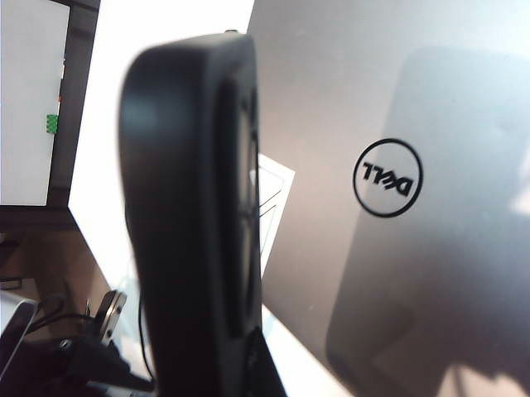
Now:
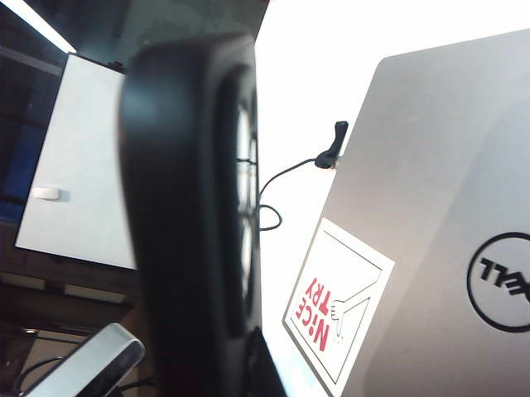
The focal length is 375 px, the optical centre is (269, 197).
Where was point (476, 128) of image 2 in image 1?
[357, 44]
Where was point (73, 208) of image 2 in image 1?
out of view
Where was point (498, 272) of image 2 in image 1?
[376, 172]
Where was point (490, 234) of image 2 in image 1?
[370, 141]
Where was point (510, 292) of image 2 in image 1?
[385, 187]
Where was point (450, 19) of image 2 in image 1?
out of view
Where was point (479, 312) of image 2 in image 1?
[363, 205]
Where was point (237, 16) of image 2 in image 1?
out of view
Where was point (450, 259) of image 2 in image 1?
[339, 165]
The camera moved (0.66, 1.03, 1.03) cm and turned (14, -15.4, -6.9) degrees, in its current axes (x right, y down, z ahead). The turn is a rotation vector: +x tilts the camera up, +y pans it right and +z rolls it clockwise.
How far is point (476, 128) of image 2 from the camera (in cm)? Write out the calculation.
In image 1: (357, 44)
Lens distortion: small
With the camera's turn undone = (357, 44) rotated by (-14, 15.4, 6.9) degrees = (477, 151)
Disparity in y = 151 - 128 = 23 px
Pixels from centre = 151 - 197 = -46 px
Depth = (focal length * move down - pixels from centre * move ahead) / disparity = (375 * 1.03 - (-46) * 1.03) / 23 = (386.25 - (-47.38)) / 23 = 433.63 / 23 = 18.9 cm
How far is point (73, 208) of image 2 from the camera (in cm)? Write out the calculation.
In image 1: out of view, so can't triangulate
Depth by eye: about 234.1 cm
